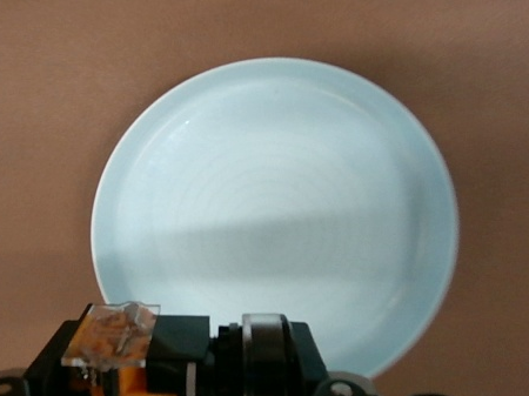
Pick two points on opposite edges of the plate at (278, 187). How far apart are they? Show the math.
Physical span: about 17.9 cm
Edge pixels: (114, 151), (455, 255)
Apparent span = sqrt((455 - 114)^2 + (255 - 151)^2) = 357 px
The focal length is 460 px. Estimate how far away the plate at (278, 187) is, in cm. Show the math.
Depth = focal length * physical span / apparent span = 460 * 17.9 / 357 = 23.1 cm
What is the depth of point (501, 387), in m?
0.264
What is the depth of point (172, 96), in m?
0.222
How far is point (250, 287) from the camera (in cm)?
25.0
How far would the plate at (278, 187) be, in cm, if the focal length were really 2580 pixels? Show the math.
Depth = focal length * physical span / apparent span = 2580 * 17.9 / 357 = 129.4 cm
